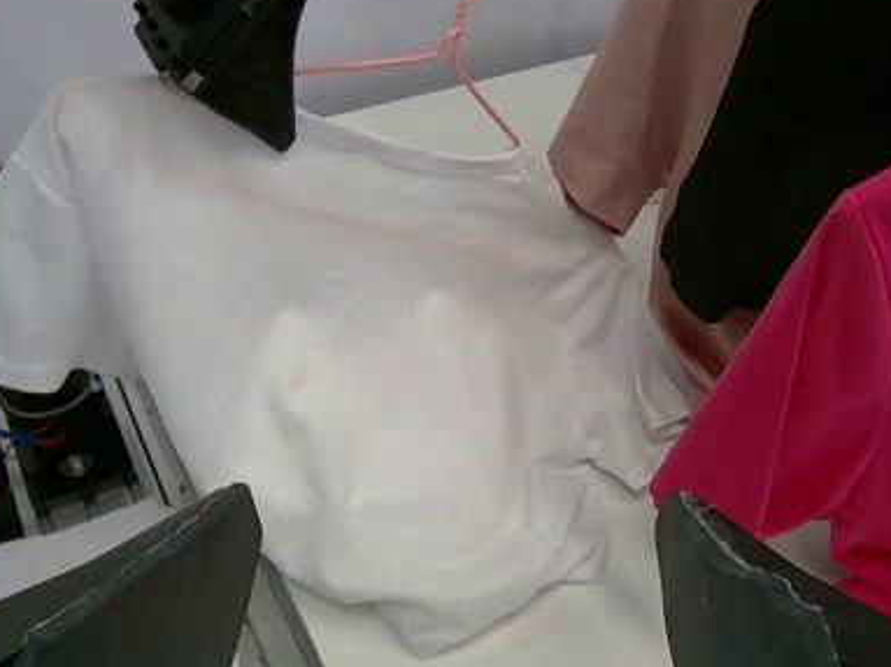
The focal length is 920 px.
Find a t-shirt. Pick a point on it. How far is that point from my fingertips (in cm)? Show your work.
Where the fingertips would meet: pixel (455, 508), depth ≈ 14.9 cm
T-shirt: pixel (378, 324), depth ≈ 61.0 cm
Ahead = object depth - fingertip depth = 61.0 - 14.9 = 46.1 cm
Right of the fingertips ≈ -7.1 cm
Down from the fingertips ≈ -7.2 cm
Straight-line distance = √(ahead² + right² + down²) = √(46.1² + (-7.1)² + (-7.2)²) = 47.2 cm
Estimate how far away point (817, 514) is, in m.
0.488
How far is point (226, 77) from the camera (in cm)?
46.3
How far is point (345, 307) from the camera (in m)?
0.593
